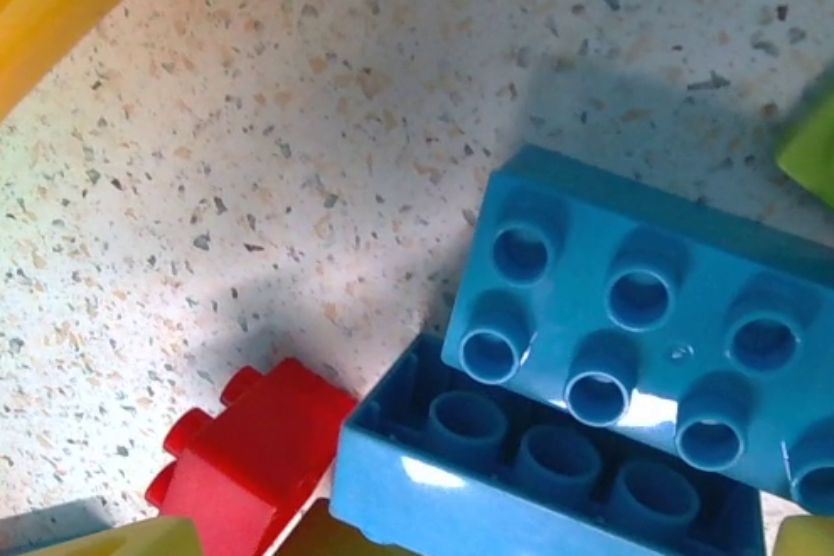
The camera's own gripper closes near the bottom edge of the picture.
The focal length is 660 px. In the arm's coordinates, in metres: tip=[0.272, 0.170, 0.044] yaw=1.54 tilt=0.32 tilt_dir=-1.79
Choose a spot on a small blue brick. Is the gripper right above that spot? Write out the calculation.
Small blue brick: pixel (639, 546)
Where the gripper would land: (493, 531)
Gap right in the image ≈ 0.021 m
Gap up in the image ≈ 0.003 m
Image right, in the arm's axes = (cos(yaw), sin(yaw)) = (cos(1.54), sin(1.54)) = (0.031, 1.000)
Image up, in the arm's axes = (-sin(yaw), cos(yaw)) = (-1.000, 0.031)
Move = gap right × image right + gap up × image up = 0.021 × (0.031, 1.000) + 0.003 × (-1.000, 0.031) = (-0.002, 0.021) m
Target = tip + move = (0.272, 0.170) + (-0.002, 0.021) = (0.270, 0.191) m
Length of the move = √((-0.002)² + 0.021²) = 0.021 m
Lined up (within 0.02 m)? 0.021 ≥ 0.02, so no
